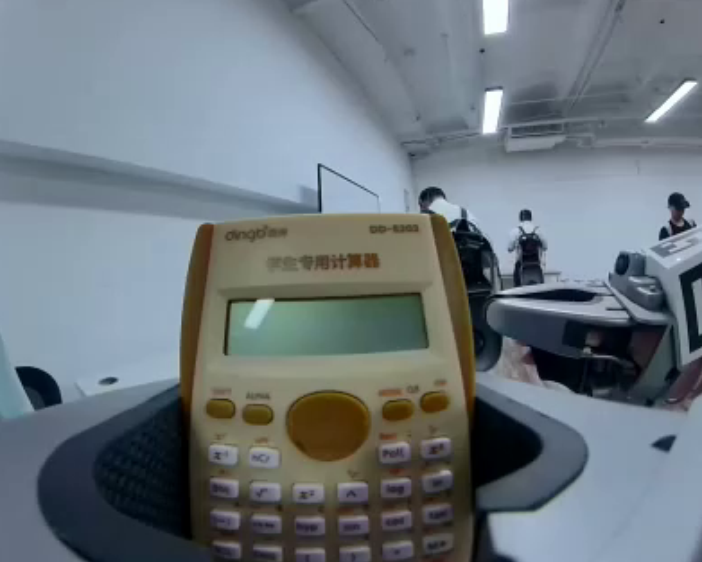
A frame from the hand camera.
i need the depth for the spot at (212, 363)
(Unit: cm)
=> 7.1 centimeters
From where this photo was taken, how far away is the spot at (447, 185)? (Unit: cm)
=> 495.4 centimeters
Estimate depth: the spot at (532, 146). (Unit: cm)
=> 410.1 centimeters
